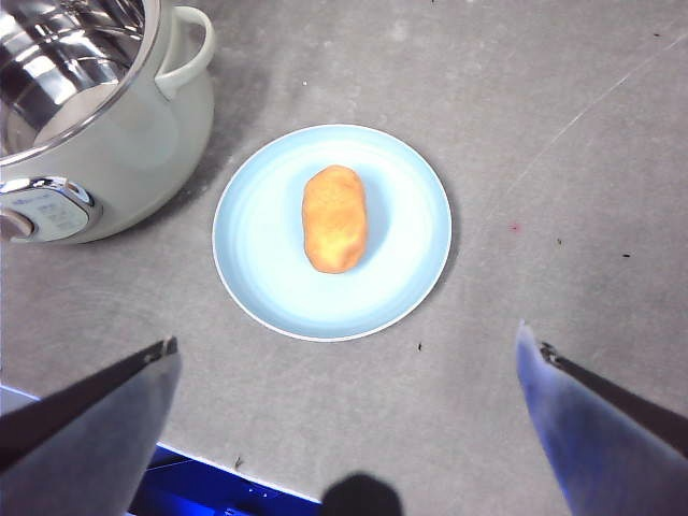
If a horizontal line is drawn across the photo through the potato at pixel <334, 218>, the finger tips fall below it.
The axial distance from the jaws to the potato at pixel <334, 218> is 23.8 centimetres.
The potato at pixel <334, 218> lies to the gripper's left.
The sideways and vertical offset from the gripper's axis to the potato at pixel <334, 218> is 1.3 centimetres to the left and 3.4 centimetres down.
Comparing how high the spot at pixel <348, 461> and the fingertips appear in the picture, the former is lower.
